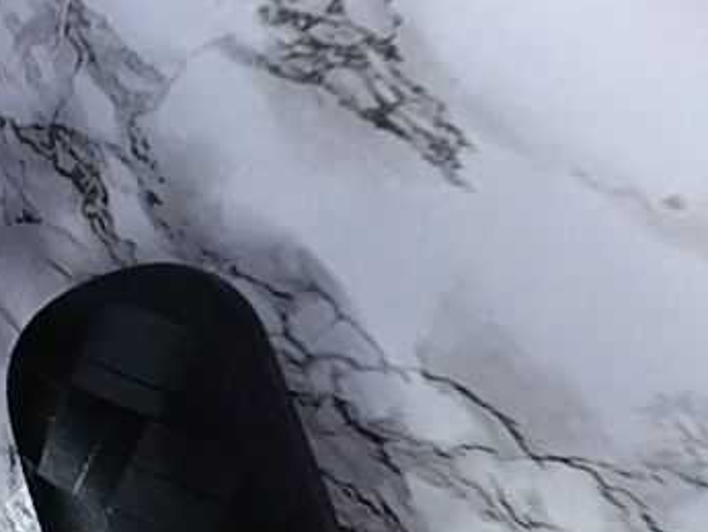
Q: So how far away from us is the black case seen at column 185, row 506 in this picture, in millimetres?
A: 130 millimetres
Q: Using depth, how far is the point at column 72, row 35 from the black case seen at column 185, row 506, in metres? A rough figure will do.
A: 0.13 metres
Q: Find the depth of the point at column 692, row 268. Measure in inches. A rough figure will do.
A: 7 inches
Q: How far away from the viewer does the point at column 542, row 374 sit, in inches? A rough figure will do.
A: 7 inches
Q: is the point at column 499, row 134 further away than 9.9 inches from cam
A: nope
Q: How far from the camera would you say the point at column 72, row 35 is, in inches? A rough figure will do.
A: 7 inches
